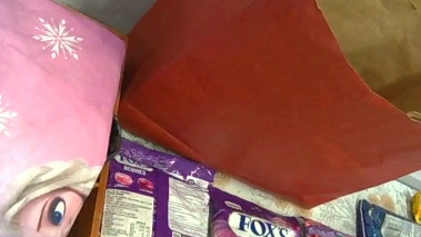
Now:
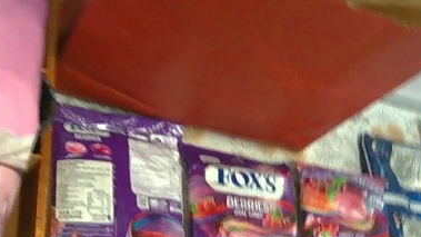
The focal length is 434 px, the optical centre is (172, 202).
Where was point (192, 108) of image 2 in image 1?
[232, 160]
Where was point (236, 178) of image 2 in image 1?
[254, 226]
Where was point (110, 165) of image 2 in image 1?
[152, 199]
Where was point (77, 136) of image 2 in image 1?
[126, 168]
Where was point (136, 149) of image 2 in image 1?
[174, 188]
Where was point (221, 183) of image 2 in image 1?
[242, 229]
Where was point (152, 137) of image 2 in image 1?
[188, 178]
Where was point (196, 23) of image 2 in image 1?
[271, 101]
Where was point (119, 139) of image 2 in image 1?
[161, 176]
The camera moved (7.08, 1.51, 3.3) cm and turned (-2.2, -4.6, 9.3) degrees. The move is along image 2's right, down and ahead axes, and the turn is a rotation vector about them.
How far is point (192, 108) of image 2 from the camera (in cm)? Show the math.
Same point in image 1: (232, 160)
Lens distortion: small
Without the rotation = (232, 160) rotated by (2.2, 4.6, -9.3) degrees = (259, 130)
Shift in x = 259 − 192 = 67 px
Pixels from centre = 259 − 172 = 87 px
Depth = (focal length × move right − pixels from centre × move ahead) / shift = (434 × 7.08 − 87 × 3.3) / 67 = (3072.72 − 287.1) / 67 = 2785.62 / 67 = 41.6 cm
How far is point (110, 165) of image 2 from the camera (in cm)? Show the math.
Same point in image 1: (152, 199)
Lens distortion: small
Without the rotation = (152, 199) rotated by (2.2, 4.6, -9.3) degrees = (185, 183)
Shift in x = 185 − 110 = 75 px
Pixels from centre = 185 − 172 = 13 px
Depth = (focal length × move right − pixels from centre × move ahead) / shift = (434 × 7.08 − 13 × 3.3) / 75 = (3072.72 − 42.9) / 75 = 3029.82 / 75 = 40.4 cm
